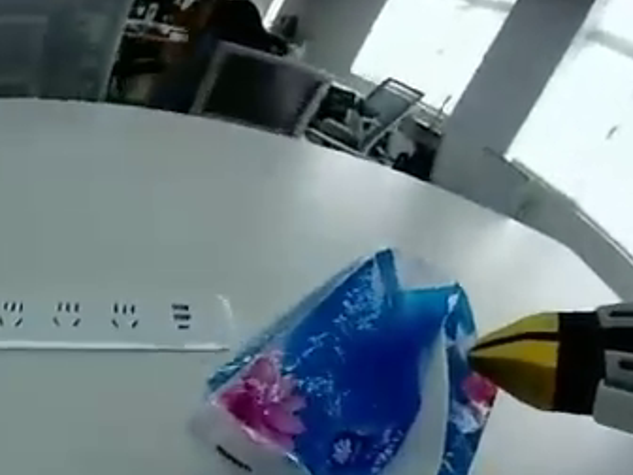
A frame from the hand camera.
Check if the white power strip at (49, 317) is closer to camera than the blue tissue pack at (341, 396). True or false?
False

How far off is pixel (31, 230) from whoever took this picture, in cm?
30.2 cm

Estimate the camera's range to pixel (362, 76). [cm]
425.6 cm

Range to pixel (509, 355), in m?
0.152 m

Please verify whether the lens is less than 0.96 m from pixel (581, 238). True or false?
False

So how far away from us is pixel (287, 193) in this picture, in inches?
21.9 in

